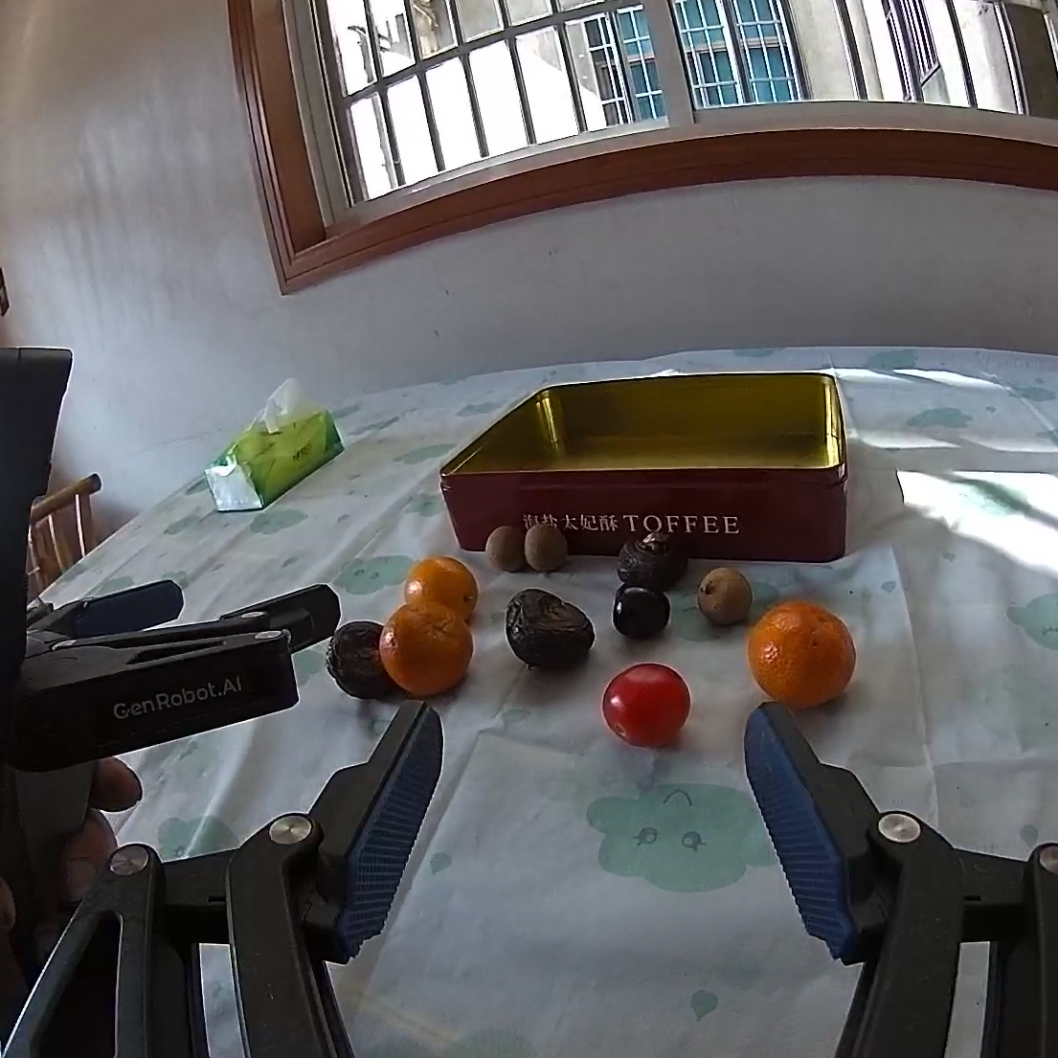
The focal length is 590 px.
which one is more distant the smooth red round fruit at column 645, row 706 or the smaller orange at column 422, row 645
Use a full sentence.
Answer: Of the smooth red round fruit at column 645, row 706 and the smaller orange at column 422, row 645, the one with the larger depth is the smaller orange.
